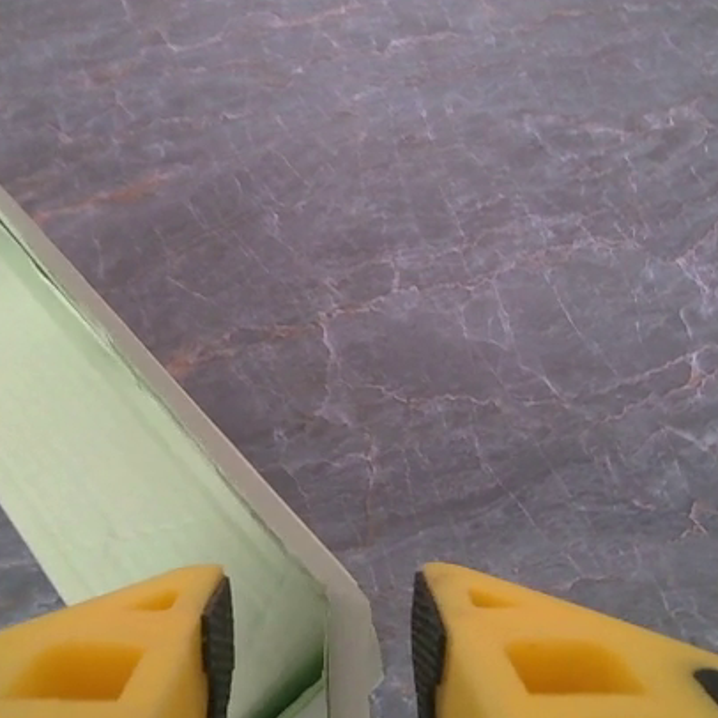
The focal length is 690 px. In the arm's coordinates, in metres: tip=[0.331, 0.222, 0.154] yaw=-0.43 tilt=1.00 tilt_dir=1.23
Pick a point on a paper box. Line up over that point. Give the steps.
Paper box: pixel (66, 412)
Where the gripper would land: (381, 683)
Error right in the image ≈ -0.063 m
Error up in the image ≈ 0.047 m
Image right, in the arm's axes = (cos(yaw), sin(yaw)) = (cos(-0.43), sin(-0.43)) = (0.909, -0.417)
Image up, in the arm's axes = (-sin(yaw), cos(yaw)) = (0.417, 0.909)
Move = error right · image right + error up · image up = -0.063 · (0.909, -0.417) + 0.047 · (0.417, 0.909) = (-0.038, 0.069) m
Target = tip + move = (0.331, 0.222) + (-0.038, 0.069) = (0.293, 0.291) m
Distance to move = √((-0.038)² + 0.069²) = 0.079 m
Already lined up (within 0.02 m)? 0.079 ≥ 0.02, so no
